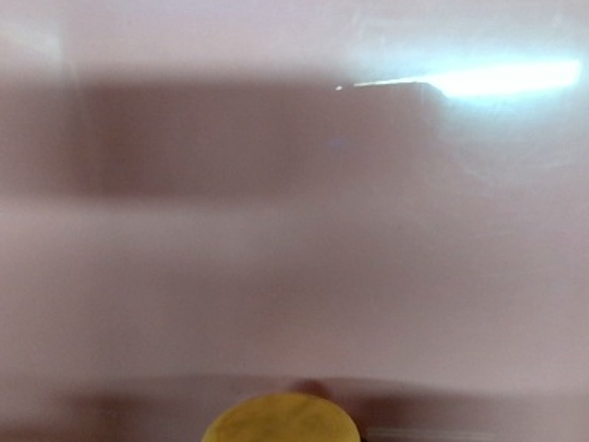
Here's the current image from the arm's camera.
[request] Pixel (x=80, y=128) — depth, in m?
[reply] approximately 0.160 metres
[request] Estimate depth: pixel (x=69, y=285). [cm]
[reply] approximately 17.1 centimetres
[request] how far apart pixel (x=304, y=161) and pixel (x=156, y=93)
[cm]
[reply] approximately 4.2 centimetres
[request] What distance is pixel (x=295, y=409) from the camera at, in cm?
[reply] approximately 14.6 centimetres
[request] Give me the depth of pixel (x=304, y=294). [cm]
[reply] approximately 16.2 centimetres
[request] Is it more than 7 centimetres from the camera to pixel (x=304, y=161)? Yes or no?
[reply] yes
